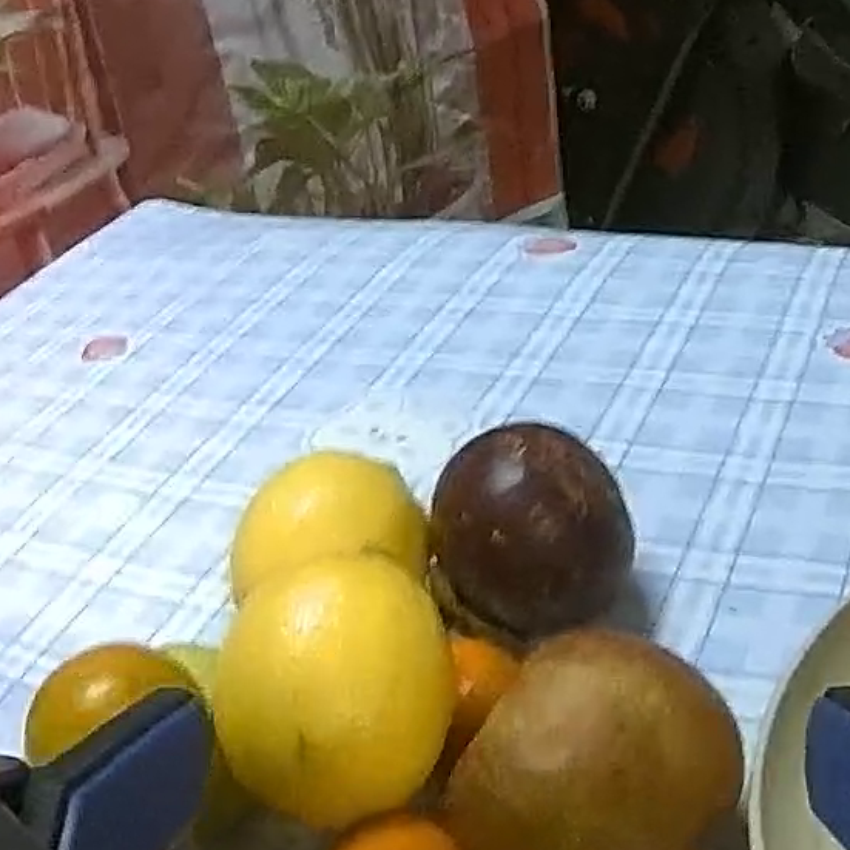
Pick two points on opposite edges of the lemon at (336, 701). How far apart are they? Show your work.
Real span: about 5.5 cm
Opposite edges: (293, 570), (374, 813)
Span in pixels = sqrt((374 - 293)^2 + (813 - 570)^2) = 256 px
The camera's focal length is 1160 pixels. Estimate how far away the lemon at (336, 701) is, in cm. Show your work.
Distance = focal length * real span / span in pixels = 1160 * 5.5 / 256 = 24.9 cm
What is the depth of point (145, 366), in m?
0.515
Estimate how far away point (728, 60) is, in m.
1.167
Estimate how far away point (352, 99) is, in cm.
111.4
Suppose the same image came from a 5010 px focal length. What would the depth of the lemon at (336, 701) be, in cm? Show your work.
Distance = focal length * real span / span in pixels = 5010 * 5.5 / 256 = 107.6 cm
